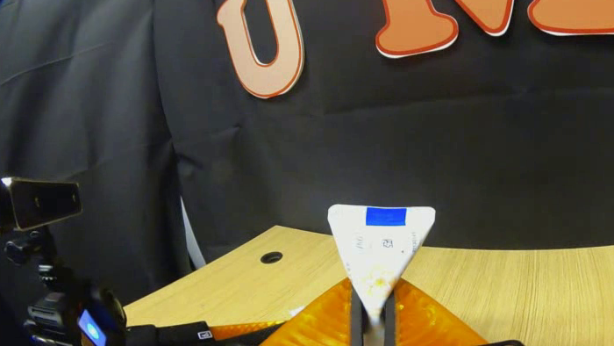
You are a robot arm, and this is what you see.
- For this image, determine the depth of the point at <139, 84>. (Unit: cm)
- 70.5 centimeters or so.
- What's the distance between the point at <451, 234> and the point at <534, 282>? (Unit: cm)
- It comes to 17.4 centimeters.
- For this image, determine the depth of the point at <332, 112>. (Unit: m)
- Estimated at 0.472 meters.
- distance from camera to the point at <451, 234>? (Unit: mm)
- Looks like 411 millimeters.
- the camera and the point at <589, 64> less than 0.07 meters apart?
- No
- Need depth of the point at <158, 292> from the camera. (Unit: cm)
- Somewhere near 46.9 centimeters.
